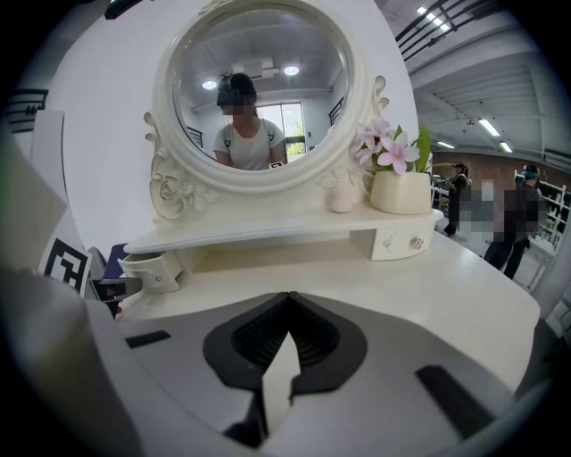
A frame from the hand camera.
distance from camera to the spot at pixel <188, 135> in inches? 9.4 inches.
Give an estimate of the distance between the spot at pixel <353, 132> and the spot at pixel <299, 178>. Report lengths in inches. 6.2 inches.
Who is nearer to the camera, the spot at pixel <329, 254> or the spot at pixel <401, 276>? The spot at pixel <401, 276>.
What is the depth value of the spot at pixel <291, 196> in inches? 11.8 inches.
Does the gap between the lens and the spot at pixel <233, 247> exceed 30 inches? No.
